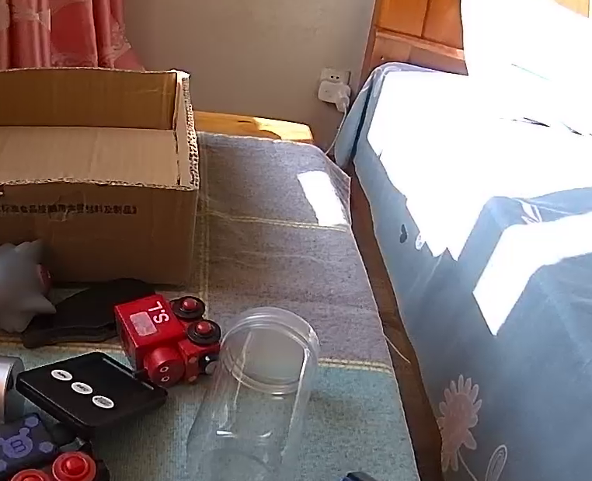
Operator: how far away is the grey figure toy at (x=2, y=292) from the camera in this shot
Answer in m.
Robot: Around 0.297m.
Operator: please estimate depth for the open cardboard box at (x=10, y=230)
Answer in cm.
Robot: Around 32.5cm.
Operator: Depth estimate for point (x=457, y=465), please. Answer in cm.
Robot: Around 80.6cm.
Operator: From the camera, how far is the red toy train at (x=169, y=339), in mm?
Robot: Around 305mm.
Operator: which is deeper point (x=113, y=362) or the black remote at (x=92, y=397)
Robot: Point (x=113, y=362).
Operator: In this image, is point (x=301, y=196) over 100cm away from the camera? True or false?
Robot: False.
